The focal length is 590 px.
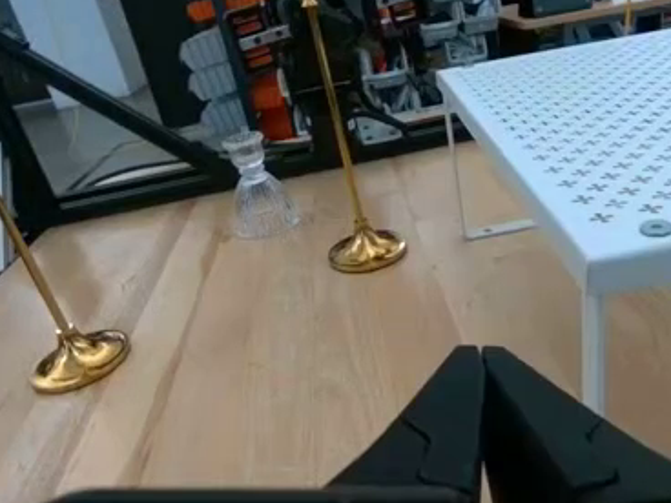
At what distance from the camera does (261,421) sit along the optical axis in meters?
0.34

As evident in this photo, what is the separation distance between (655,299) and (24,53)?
675 mm

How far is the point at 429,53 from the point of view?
227.3 centimetres

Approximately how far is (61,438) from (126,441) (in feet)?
0.16

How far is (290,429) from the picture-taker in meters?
0.33

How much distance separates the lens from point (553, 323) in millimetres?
358

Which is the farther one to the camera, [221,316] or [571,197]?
[221,316]

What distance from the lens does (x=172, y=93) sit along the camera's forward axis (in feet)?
13.03

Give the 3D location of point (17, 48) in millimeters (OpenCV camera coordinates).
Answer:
(-335, -217, 682)

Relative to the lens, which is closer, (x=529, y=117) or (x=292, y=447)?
(x=529, y=117)

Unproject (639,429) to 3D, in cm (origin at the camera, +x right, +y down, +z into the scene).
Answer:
(14.9, 8.7, 26.7)

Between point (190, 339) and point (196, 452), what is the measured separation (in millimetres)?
125

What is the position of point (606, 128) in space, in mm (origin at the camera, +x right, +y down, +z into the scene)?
(121, -55, 250)

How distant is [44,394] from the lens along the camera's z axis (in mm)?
426

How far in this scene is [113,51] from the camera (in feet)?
14.83

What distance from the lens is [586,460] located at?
5.9cm

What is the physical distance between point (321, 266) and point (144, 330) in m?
0.15

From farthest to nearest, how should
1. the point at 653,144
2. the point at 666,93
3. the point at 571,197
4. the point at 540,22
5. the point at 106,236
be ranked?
the point at 540,22
the point at 106,236
the point at 666,93
the point at 653,144
the point at 571,197

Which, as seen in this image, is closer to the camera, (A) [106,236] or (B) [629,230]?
(B) [629,230]

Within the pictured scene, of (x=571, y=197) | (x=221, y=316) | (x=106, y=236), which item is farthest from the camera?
(x=106, y=236)

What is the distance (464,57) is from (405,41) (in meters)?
0.23

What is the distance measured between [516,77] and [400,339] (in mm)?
189

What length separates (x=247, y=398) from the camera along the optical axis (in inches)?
14.48
